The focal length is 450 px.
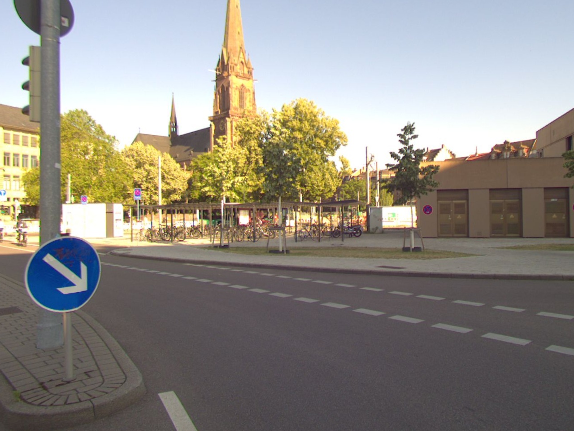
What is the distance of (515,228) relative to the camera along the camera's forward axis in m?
25.5

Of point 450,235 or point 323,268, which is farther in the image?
point 450,235

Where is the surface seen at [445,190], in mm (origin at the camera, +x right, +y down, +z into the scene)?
(9550, -1489, 26198)

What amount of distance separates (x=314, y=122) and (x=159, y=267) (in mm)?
61280

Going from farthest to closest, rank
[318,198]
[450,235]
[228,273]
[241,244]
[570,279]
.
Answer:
1. [318,198]
2. [241,244]
3. [450,235]
4. [228,273]
5. [570,279]

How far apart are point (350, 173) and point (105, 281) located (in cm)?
6501

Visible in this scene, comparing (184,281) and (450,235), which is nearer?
(184,281)

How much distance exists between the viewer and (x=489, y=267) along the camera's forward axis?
12.5 metres

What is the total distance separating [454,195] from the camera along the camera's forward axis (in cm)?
2636

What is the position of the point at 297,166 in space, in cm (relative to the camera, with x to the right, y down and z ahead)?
(47, -202, 1904)

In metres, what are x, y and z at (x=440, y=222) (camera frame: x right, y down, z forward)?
(9.35, 0.37, 26.55)

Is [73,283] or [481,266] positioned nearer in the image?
[73,283]

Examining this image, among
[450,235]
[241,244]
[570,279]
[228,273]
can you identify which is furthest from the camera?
[241,244]

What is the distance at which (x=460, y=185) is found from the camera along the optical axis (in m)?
25.9

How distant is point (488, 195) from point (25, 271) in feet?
75.3

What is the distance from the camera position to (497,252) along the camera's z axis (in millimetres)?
18603

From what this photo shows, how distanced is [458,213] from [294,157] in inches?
489

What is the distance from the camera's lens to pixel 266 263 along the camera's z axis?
14570 millimetres

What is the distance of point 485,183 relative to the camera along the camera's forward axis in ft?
84.0

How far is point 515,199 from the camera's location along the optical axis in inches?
1004

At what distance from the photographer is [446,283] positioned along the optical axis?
987 centimetres

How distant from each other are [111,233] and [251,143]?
41.2 metres

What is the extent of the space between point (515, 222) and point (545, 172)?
323 centimetres
